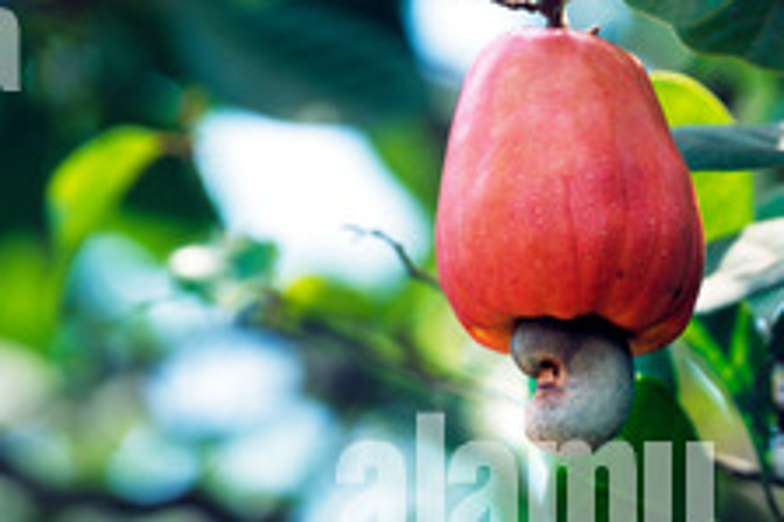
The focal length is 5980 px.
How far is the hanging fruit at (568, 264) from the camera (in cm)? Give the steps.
Edges: (557, 27), (557, 451)
Real size: about 8.8 cm
Size in pixels = 451 - 27 = 424 px
Depth = focal length * real size / size in pixels = 5980 * 8.8 / 424 = 124.1 cm
